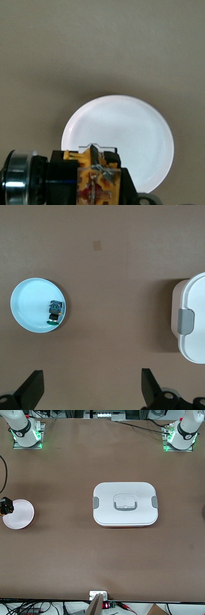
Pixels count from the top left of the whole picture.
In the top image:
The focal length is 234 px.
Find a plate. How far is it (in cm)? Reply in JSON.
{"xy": [128, 135], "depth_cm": 39.4}
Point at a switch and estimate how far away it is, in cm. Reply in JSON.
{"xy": [68, 186], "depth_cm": 12.4}
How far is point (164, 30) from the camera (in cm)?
36.1
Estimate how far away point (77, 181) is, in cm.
12.5
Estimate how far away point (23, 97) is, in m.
0.411
